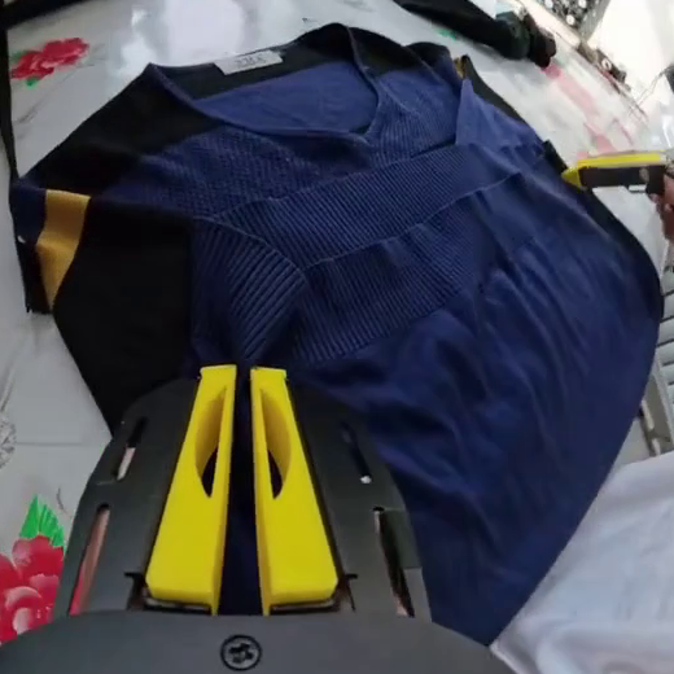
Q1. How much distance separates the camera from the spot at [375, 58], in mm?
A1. 417 millimeters

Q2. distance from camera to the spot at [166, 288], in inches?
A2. 8.7 inches

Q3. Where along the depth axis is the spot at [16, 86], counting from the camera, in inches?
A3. 10.0 inches

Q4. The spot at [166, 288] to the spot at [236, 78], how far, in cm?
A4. 27.2 centimeters

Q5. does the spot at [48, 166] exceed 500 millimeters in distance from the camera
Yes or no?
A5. no

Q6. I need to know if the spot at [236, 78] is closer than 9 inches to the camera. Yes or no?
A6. no

